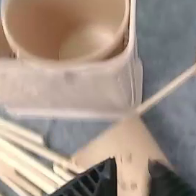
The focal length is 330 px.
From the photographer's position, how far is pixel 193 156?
306mm

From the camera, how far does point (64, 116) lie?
1.118 feet

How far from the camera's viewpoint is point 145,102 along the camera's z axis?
1.072 ft

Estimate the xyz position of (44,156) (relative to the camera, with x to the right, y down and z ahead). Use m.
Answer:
(-0.053, 0.058, 0.331)

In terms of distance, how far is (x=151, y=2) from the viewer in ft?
1.146

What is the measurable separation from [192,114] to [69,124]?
0.408 ft

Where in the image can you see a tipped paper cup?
(127, 141)

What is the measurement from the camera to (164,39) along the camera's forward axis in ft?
1.105

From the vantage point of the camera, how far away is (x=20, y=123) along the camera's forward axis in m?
0.347

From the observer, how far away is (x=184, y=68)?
1.070 feet

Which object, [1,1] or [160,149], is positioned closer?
[160,149]

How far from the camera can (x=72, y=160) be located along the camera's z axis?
1.060 feet

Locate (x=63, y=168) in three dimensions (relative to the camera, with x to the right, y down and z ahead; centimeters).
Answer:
(-3.4, 7.0, 32.6)

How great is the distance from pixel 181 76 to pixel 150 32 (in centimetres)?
5.7

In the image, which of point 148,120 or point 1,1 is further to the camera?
point 1,1

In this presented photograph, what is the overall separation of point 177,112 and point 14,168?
17.3 cm

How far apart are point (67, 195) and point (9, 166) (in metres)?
0.249
